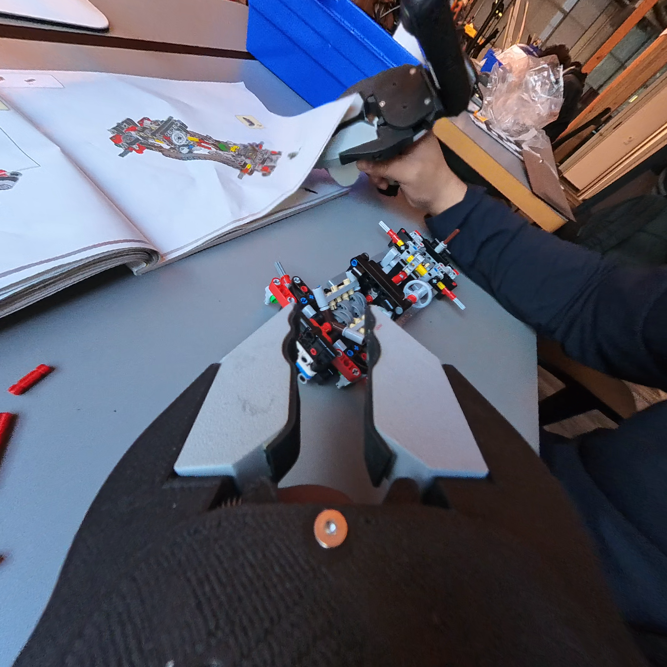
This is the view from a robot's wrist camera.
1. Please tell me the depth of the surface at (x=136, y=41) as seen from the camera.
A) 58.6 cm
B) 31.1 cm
B)
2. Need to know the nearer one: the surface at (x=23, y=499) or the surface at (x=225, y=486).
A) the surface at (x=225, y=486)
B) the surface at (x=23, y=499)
A)
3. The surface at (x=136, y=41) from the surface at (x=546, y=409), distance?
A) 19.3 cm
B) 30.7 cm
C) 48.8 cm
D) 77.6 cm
D)
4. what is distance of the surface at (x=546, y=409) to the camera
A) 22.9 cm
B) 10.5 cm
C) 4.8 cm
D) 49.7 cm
D)
